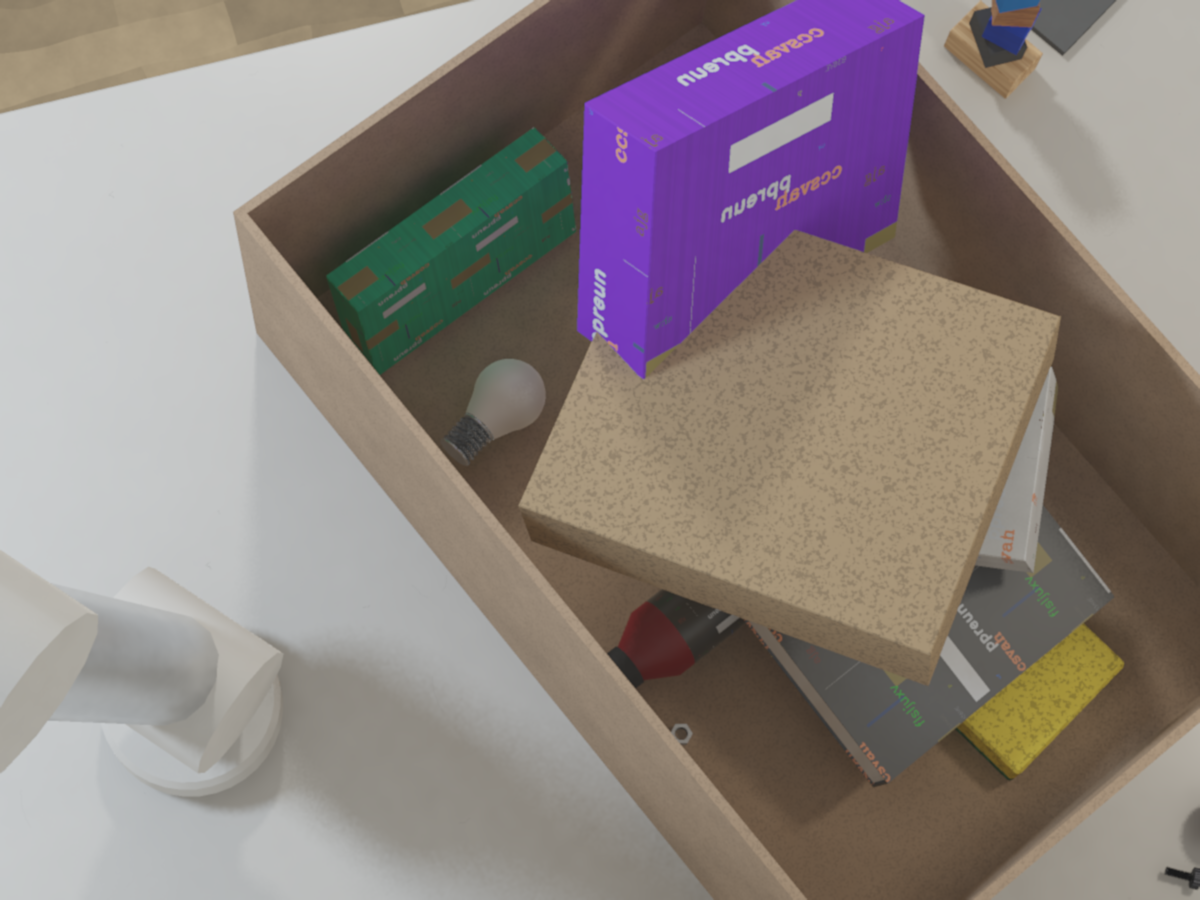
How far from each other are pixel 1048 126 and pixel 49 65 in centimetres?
126.8

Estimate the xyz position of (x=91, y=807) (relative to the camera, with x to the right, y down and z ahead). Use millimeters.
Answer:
(-330, 232, 1686)

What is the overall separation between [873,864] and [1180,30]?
65.7cm

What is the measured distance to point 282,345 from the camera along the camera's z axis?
1.731m

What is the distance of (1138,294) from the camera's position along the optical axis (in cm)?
183.6

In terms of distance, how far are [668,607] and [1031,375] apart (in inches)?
11.79

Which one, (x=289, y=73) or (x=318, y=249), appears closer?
(x=318, y=249)

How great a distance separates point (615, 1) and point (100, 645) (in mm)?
644

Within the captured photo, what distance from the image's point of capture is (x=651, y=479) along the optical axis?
153.9 cm

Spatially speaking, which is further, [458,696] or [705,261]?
[458,696]

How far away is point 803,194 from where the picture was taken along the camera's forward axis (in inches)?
62.06

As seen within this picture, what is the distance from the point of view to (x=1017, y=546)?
1.599 metres

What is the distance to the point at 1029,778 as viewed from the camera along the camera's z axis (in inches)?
67.99

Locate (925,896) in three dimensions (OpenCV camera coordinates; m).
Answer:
(0.213, 0.292, 1.700)

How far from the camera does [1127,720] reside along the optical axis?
1.743 meters

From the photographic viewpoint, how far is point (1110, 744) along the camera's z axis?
173.7 cm

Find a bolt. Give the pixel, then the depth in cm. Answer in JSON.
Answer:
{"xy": [1186, 876], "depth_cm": 170.7}
